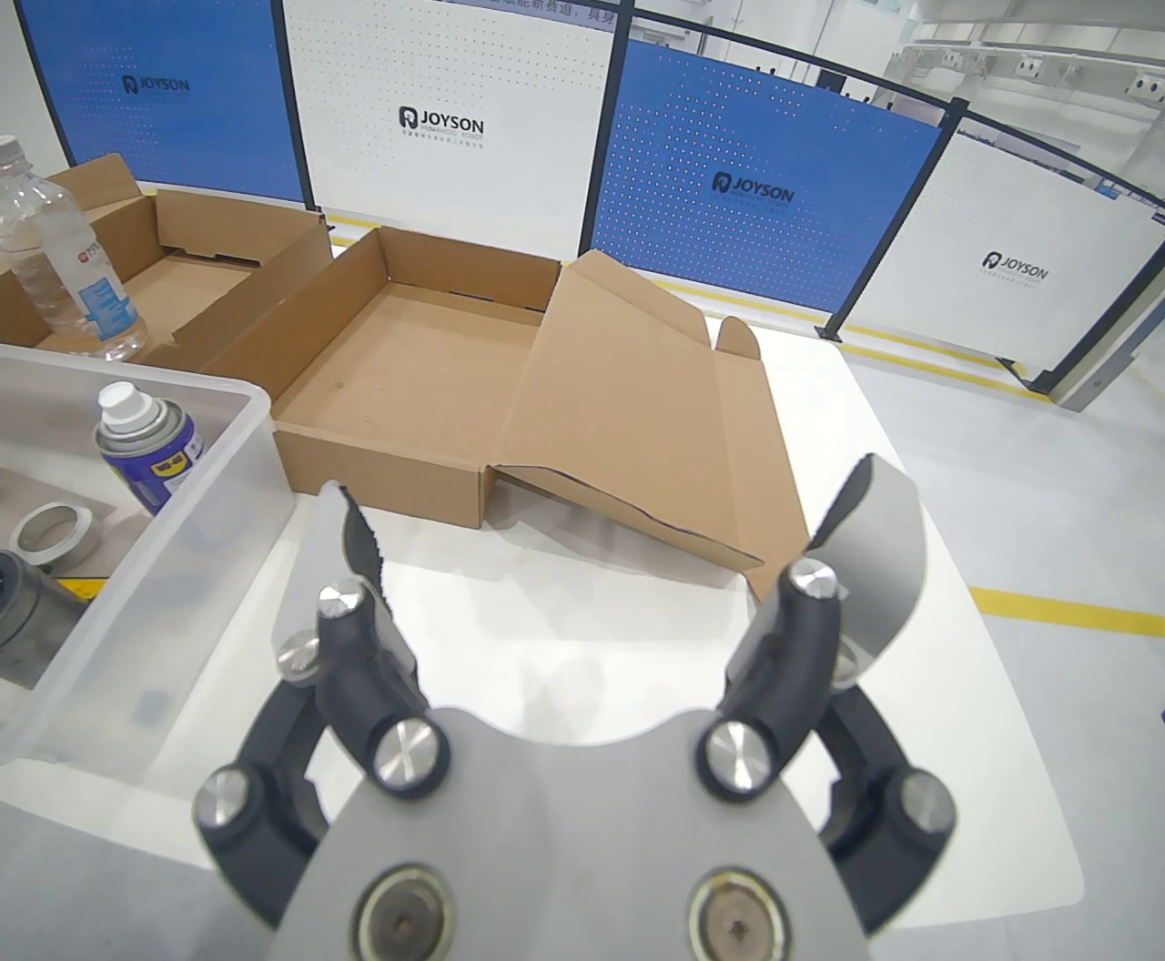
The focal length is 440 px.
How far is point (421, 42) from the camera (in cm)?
169.6
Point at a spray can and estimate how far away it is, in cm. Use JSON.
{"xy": [147, 439], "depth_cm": 20.8}
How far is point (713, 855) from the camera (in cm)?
5.0
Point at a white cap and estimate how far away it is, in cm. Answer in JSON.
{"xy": [127, 409], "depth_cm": 19.9}
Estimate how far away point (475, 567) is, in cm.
29.7
